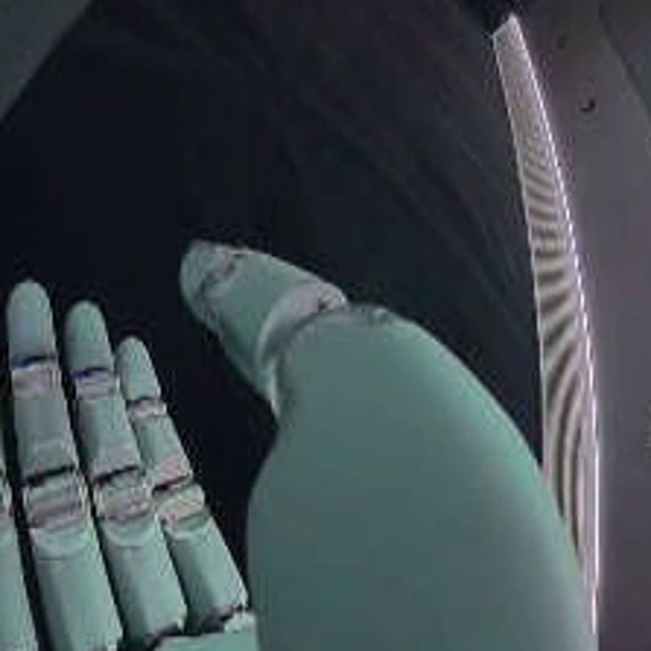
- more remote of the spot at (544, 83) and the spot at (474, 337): the spot at (544, 83)
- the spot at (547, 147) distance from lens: 6.2 feet
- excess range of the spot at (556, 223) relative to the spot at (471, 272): 1.4 feet
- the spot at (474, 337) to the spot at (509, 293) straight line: 1.3 feet
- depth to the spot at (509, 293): 5.1 feet
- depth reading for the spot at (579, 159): 5.7 feet
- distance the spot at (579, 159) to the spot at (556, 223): 1.0 feet
